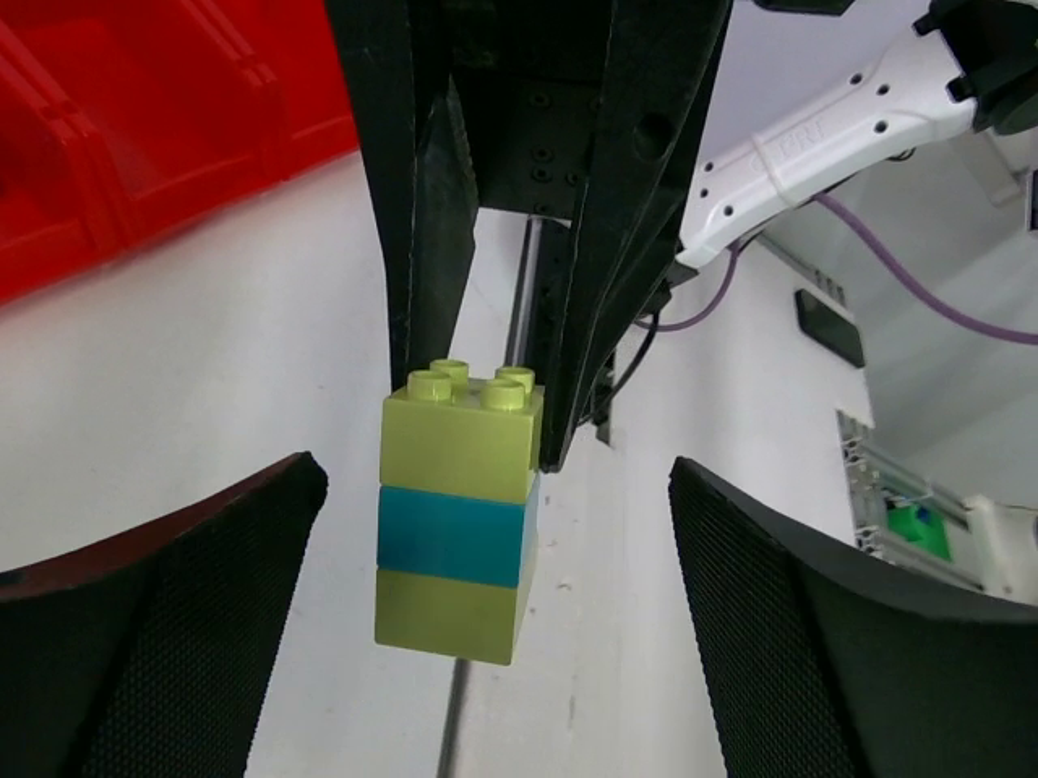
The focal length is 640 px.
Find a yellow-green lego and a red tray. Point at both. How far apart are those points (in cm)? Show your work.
Yellow-green lego: at (459, 433), depth ~ 12.6 cm
Red tray: at (153, 112), depth ~ 43.0 cm
Gap across the image ~ 31.1 cm
Depth gap = 43.0 - 12.6 = 30.4 cm
Distance = sqrt(gap across the image**2 + depth gap**2) = sqrt(31.1**2 + 30.4**2) = 43.5 cm
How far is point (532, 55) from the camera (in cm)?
13.9
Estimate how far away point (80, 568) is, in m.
0.082
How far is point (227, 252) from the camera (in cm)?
42.7
